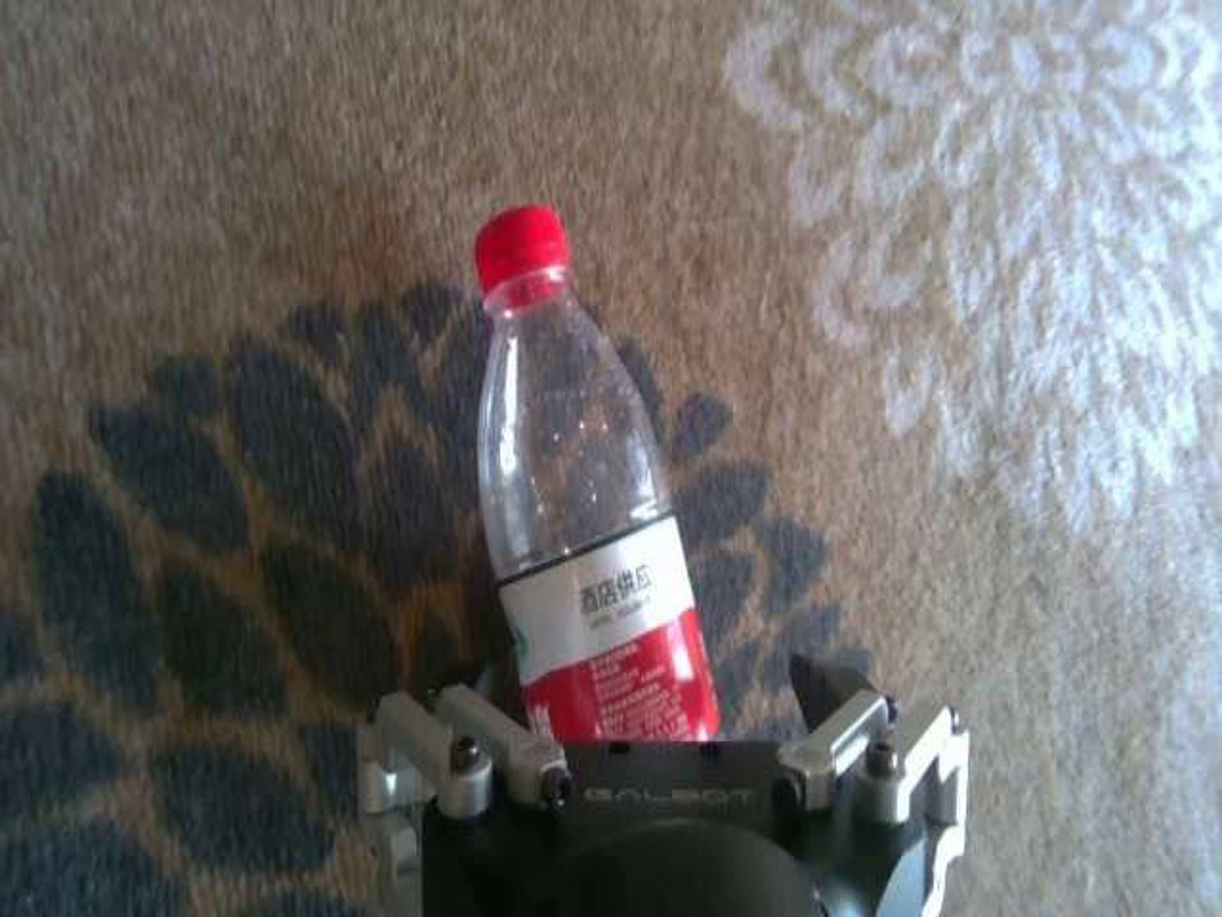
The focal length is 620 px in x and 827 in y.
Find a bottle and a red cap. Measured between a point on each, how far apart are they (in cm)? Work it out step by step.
Bottle: pixel (575, 495), depth ≈ 18.8 cm
Red cap: pixel (524, 239), depth ≈ 20.3 cm
Gap in the image plane ≈ 6.5 cm
Depth gap = 20.3 - 18.8 = 1.5 cm
Total distance = sqrt(gap in the image plane^2 + depth gap^2) = sqrt(6.5^2 + 1.5^2) = 6.7 cm
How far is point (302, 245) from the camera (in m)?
0.21
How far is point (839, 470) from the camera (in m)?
0.29
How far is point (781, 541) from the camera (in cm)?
27.6
